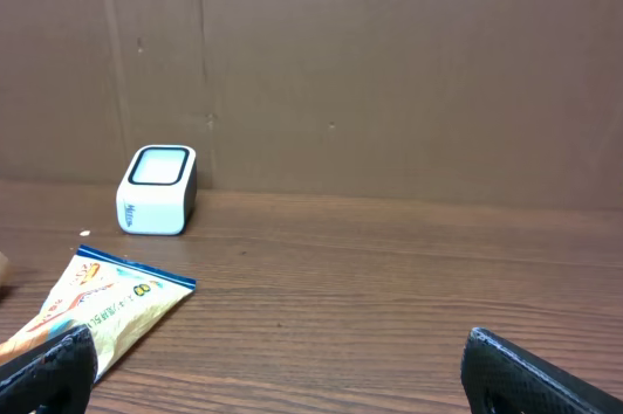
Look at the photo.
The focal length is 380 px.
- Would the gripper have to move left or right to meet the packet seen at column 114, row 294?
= left
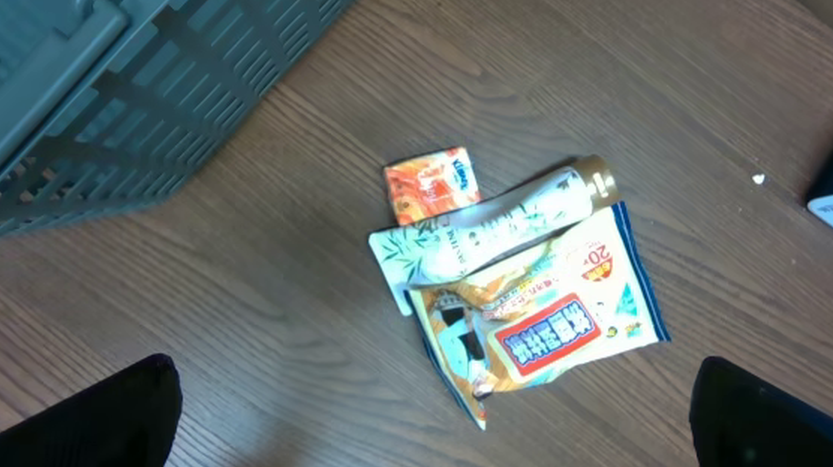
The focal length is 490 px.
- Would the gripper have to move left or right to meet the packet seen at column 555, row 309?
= right
